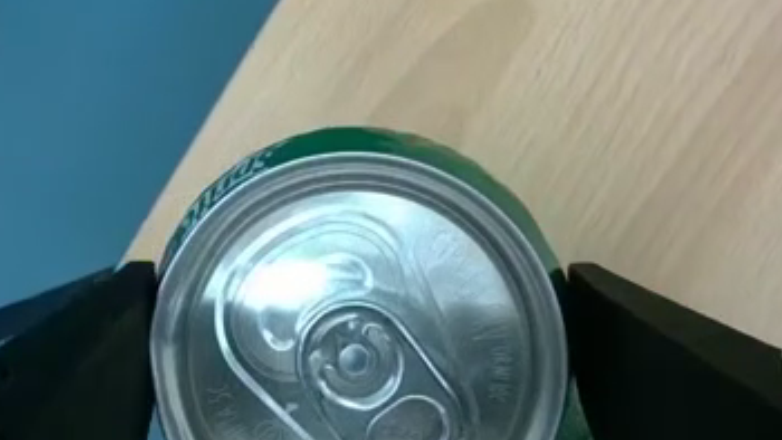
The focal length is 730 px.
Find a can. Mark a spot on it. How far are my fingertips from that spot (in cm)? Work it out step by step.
Where the fingertips would meet: at (363, 294), depth ≈ 11.0 cm
Can: at (363, 347), depth ≈ 9.2 cm
Ahead = object depth - fingertip depth = 9.2 - 11.0 = -1.8 cm
Right of the fingertips ≈ -0.2 cm
Down from the fingertips ≈ 0.4 cm
Straight-line distance = √(ahead² + right² + down²) = √((-1.8)² + (-0.2)² + 0.4²) = 1.9 cm
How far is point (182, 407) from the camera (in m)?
0.093
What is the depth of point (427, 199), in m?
0.092
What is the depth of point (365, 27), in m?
0.221
